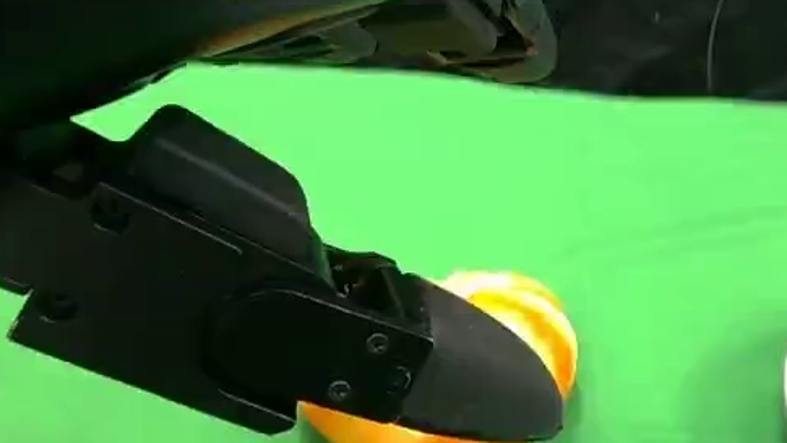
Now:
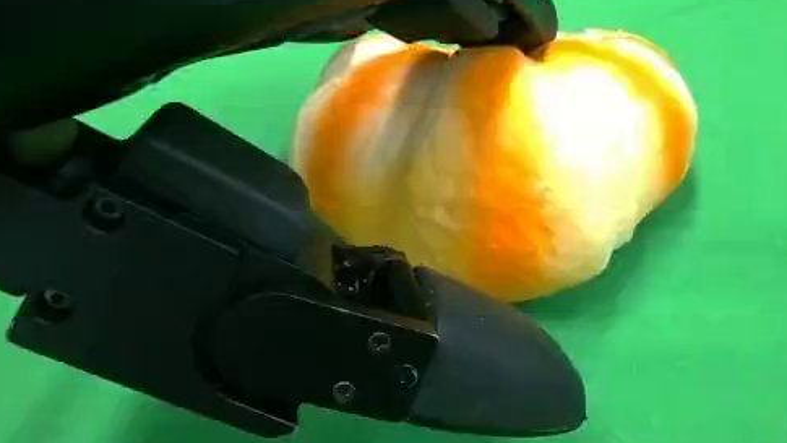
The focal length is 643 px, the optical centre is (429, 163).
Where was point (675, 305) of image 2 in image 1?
out of view
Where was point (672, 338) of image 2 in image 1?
out of view
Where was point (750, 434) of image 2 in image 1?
out of view
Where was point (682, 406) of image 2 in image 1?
out of view
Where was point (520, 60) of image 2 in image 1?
hidden
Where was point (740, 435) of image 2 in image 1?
out of view
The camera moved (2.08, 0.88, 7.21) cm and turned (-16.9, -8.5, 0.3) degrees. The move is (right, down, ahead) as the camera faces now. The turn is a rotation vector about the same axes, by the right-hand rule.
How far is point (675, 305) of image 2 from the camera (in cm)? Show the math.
In image 1: out of view, so can't triangulate
Estimated depth ≈ 15.4 cm
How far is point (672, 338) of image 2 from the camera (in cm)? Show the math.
In image 1: out of view, so can't triangulate
Estimated depth ≈ 14.8 cm
